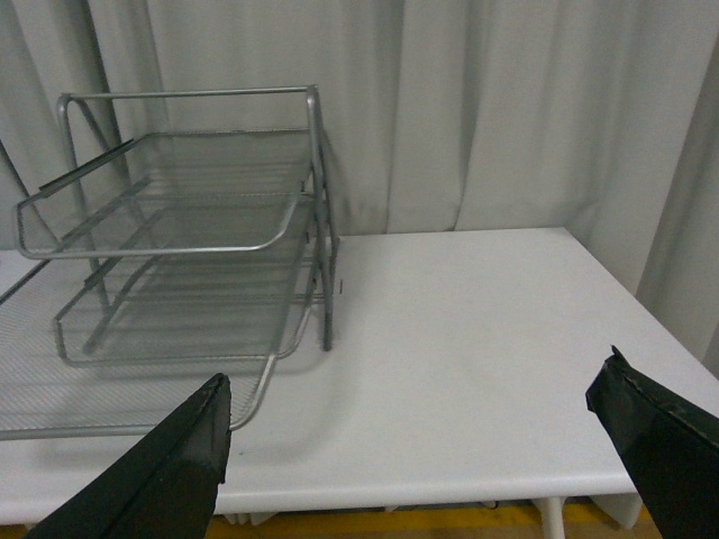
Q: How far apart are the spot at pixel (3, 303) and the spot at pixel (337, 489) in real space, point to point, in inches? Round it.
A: 15 inches
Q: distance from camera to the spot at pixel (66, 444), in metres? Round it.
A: 0.41 metres
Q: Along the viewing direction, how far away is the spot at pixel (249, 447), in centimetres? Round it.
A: 40 centimetres
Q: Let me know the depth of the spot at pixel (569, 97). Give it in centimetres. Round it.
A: 63 centimetres
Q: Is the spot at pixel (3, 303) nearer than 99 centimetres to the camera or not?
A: Yes
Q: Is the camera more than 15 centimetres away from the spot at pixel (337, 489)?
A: Yes
